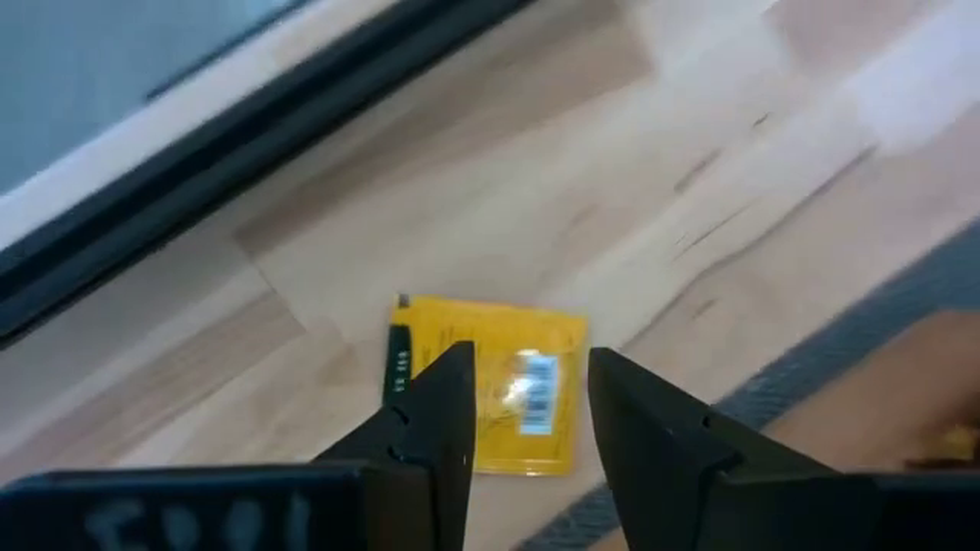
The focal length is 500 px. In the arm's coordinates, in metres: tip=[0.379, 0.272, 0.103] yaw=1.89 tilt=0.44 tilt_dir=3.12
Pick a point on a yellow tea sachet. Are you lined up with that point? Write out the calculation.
Yellow tea sachet: pixel (529, 342)
Going straight down, the gripper lands at: (489, 343)
Error right in the picture ≈ 0.016 m
Error up in the picture ≈ 0.000 m
Picture right, in the arm's axes = (cos(yaw), sin(yaw)) = (cos(1.89), sin(1.89)) = (-0.314, 0.949)
Picture up, in the arm's axes = (-sin(yaw), cos(yaw)) = (-0.949, -0.314)
Move = error right · picture right + error up · picture up = 0.016 · (-0.314, 0.949) + 0.000 · (-0.949, -0.314) = (-0.005, 0.015) m
Target = tip + move = (0.379, 0.272) + (-0.005, 0.015) = (0.374, 0.287) m
Distance to move = √((-0.005)² + 0.015²) = 0.016 m
Lined up (within 0.02 m)? 0.016 < 0.02, so yes
